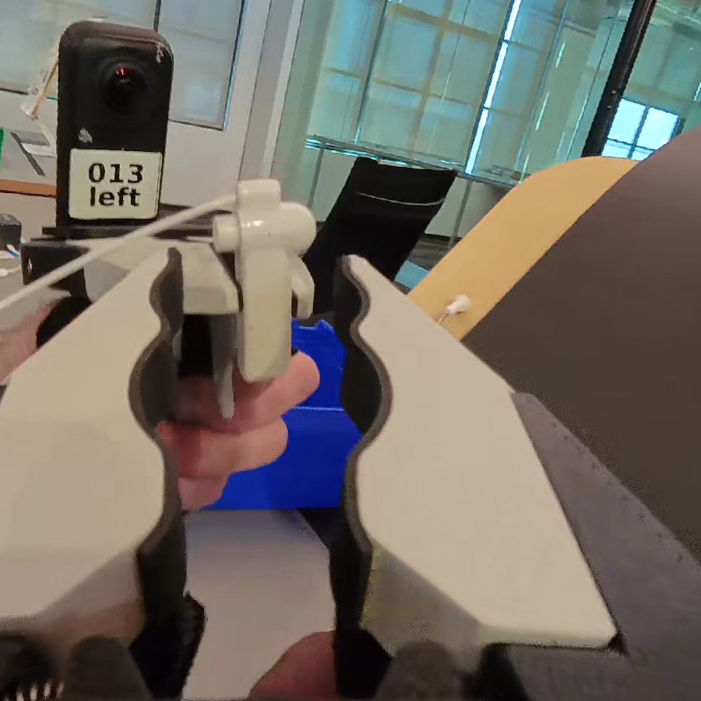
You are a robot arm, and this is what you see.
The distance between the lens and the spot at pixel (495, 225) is 0.421 meters.
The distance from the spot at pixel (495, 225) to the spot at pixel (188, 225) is 0.249 meters.
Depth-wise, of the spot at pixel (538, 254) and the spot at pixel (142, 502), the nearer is the spot at pixel (142, 502).
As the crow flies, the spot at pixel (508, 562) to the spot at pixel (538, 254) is 0.339 meters.
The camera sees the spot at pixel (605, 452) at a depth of 0.299 meters.
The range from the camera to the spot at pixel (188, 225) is 0.224 meters.
